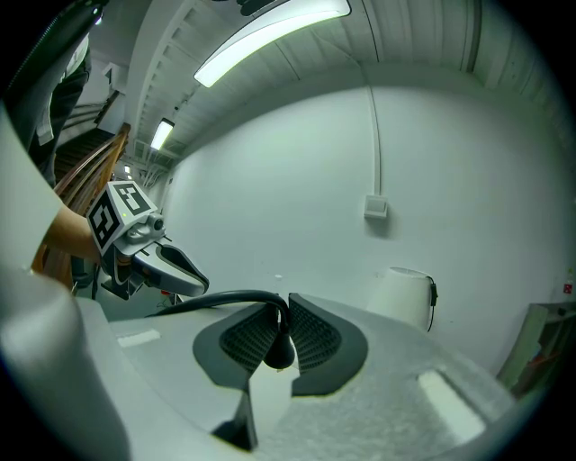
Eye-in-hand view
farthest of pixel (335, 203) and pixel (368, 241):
pixel (335, 203)
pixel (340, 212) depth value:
57.1 centimeters
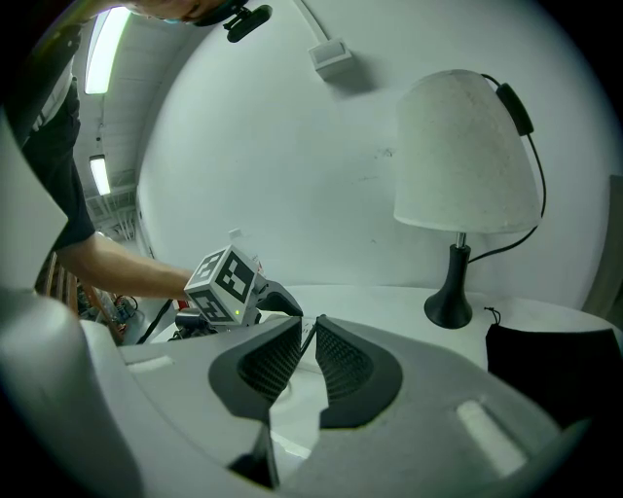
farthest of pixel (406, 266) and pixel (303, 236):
pixel (303, 236)
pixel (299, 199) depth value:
37.7 centimeters
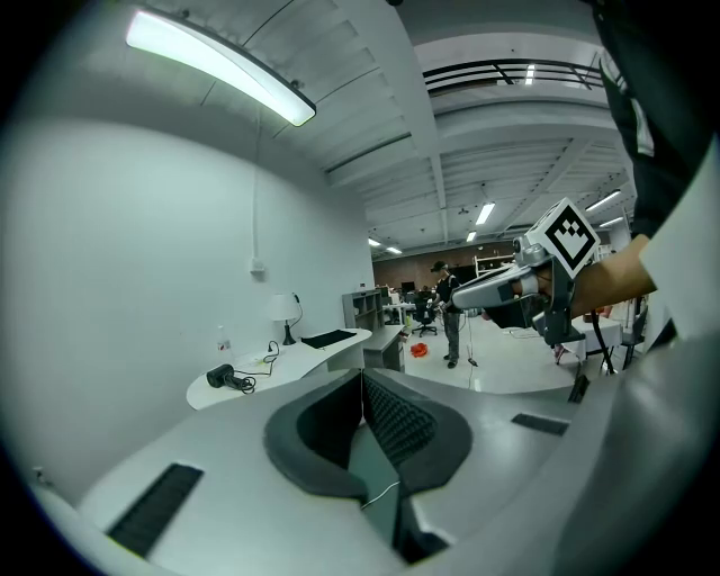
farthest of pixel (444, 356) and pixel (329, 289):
pixel (444, 356)
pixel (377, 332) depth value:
230.7 centimeters
